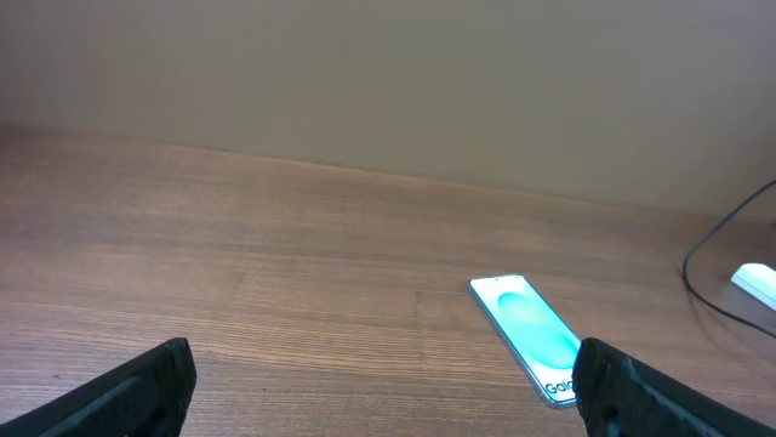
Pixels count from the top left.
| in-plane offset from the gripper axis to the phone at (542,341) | Right by 13.5cm; down by 17.5cm. |
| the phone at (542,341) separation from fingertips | 29.3cm. |
